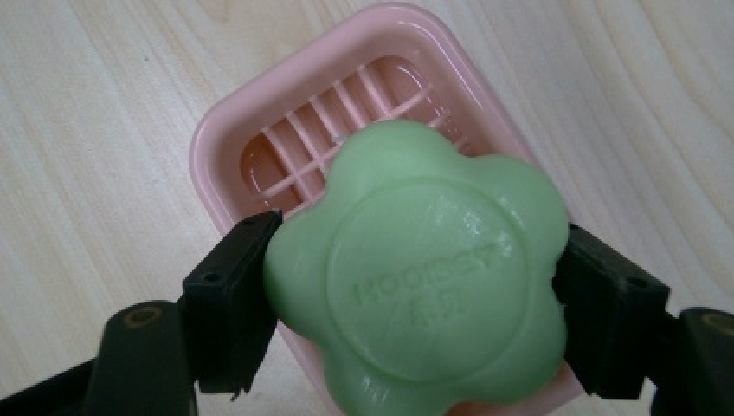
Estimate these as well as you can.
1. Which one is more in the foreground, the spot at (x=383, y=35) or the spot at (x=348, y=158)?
spot at (x=348, y=158)
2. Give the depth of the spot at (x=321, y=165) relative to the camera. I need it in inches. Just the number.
5
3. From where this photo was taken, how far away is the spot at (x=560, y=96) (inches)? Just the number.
5
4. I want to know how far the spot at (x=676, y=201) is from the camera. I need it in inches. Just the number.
5
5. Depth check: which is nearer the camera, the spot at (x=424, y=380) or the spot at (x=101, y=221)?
spot at (x=424, y=380)
